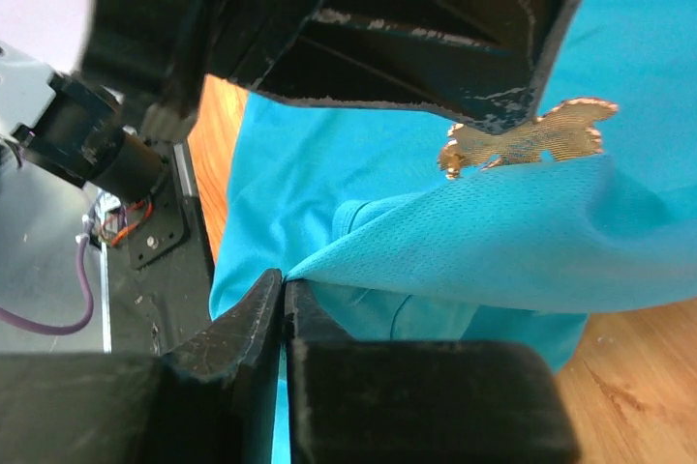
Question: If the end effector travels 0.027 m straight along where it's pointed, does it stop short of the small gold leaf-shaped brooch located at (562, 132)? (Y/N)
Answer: N

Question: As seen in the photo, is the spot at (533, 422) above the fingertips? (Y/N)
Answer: N

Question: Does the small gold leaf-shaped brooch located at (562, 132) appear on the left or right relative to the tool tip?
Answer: Right

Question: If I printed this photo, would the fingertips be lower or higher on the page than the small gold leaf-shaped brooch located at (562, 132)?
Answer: Lower

